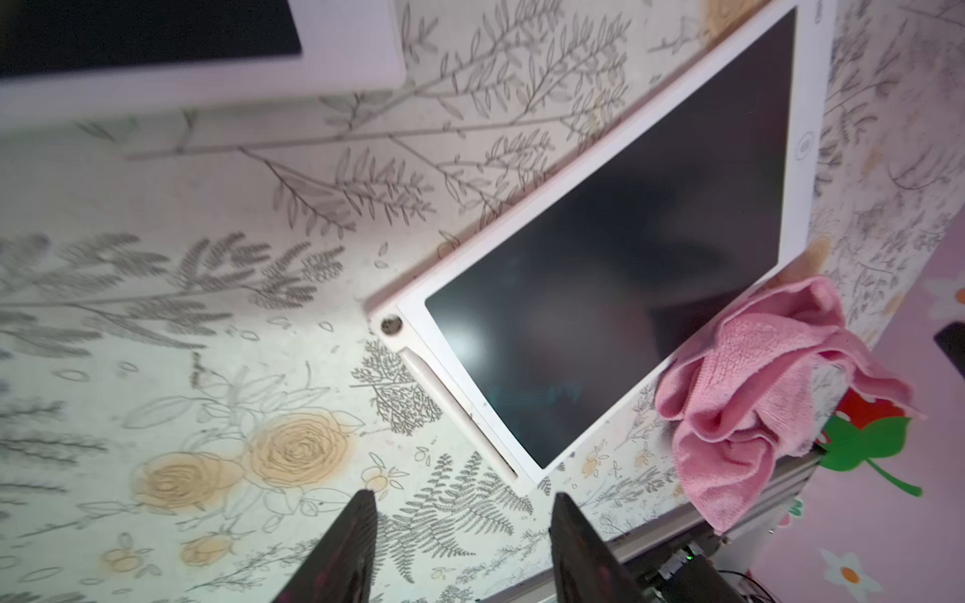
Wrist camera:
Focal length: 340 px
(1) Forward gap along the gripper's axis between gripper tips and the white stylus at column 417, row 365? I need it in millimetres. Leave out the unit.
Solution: 58
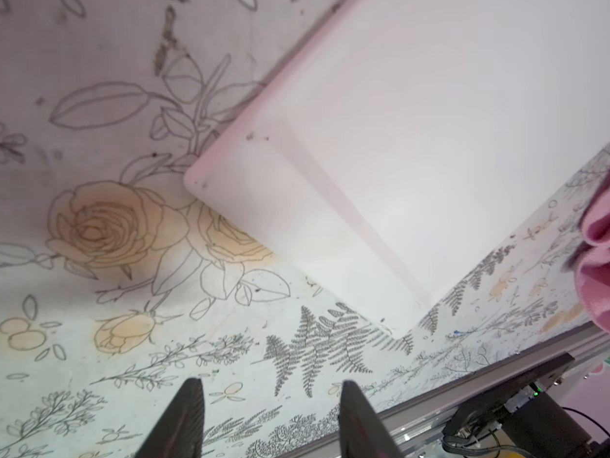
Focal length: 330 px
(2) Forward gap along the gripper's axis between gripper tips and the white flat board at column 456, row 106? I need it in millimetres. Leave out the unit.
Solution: 54
